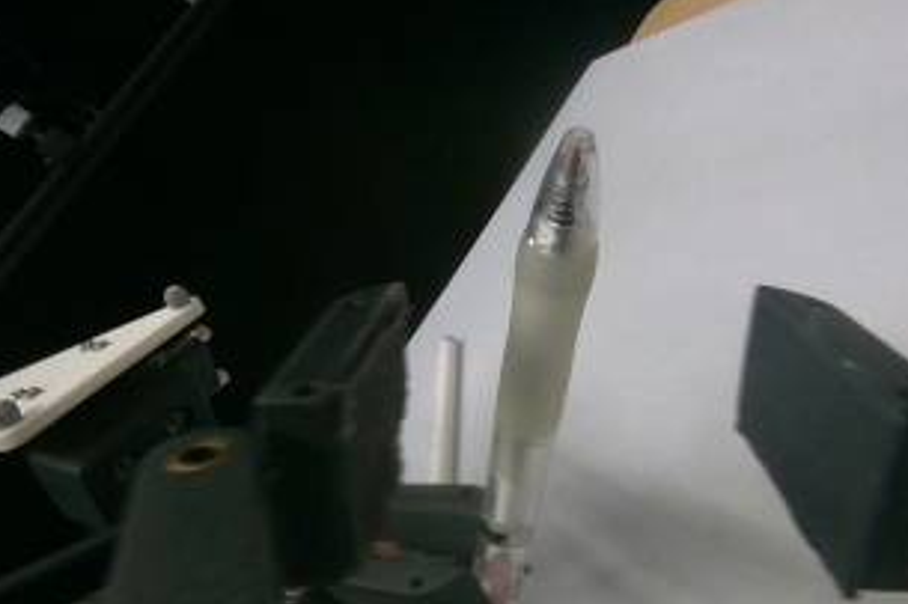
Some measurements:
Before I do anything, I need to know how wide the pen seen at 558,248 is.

1.1cm.

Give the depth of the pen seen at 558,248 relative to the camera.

9.0cm.

